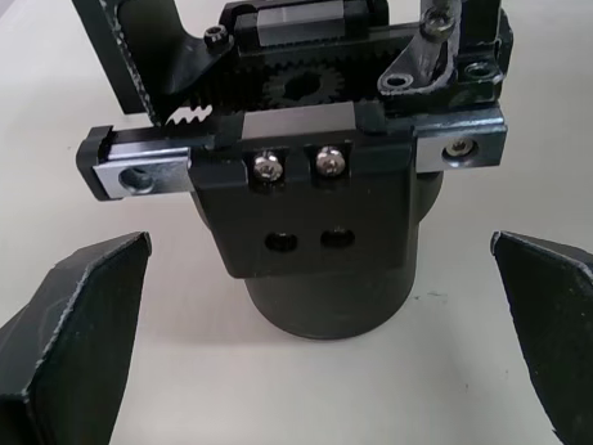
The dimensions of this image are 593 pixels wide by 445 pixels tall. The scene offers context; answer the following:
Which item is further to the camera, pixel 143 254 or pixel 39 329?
pixel 143 254

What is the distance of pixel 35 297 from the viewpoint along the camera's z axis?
0.068 m

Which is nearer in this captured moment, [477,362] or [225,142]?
[225,142]

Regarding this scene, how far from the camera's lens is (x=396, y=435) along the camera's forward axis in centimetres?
10.8

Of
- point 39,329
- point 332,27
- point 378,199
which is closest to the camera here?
point 39,329

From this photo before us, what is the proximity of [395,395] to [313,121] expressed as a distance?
6.7 cm

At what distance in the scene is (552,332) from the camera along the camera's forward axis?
82 millimetres

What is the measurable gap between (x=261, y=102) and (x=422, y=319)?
0.067 m

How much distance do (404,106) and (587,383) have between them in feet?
0.165

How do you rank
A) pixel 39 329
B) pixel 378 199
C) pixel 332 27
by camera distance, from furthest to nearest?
pixel 332 27, pixel 378 199, pixel 39 329

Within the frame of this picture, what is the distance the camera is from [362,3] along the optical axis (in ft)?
0.345

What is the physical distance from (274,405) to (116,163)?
0.217 ft

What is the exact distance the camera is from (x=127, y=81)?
3.29 inches

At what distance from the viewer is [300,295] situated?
0.114 metres

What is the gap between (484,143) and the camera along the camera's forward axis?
0.273ft

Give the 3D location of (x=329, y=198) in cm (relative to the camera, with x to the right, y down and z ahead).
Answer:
(0.5, -0.4, 8.3)

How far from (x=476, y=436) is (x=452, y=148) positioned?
0.060 metres

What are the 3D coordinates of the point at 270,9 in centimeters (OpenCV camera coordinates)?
(-0.6, -4.6, 10.9)

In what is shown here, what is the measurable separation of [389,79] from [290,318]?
6.3 centimetres

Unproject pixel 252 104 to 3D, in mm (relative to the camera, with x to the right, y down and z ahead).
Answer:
(-9, -25, 107)

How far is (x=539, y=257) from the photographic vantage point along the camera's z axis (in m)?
0.085

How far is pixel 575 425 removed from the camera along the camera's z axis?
0.250 ft

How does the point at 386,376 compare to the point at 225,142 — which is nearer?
the point at 225,142
